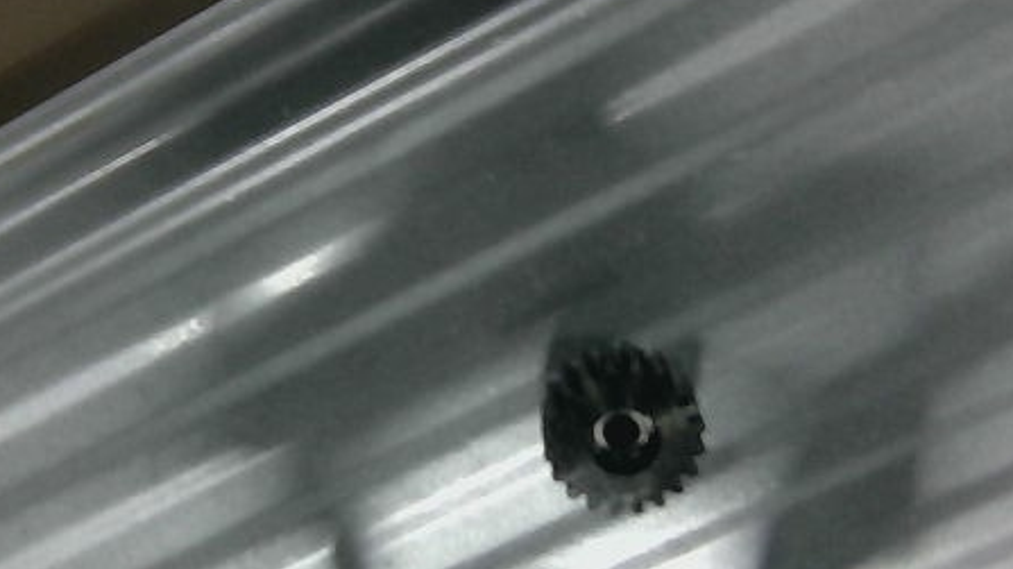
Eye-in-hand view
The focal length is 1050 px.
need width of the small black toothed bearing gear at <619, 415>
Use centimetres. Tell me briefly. It measures about 2.1 cm.
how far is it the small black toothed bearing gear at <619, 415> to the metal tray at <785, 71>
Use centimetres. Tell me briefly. Estimated: 5.0 cm.
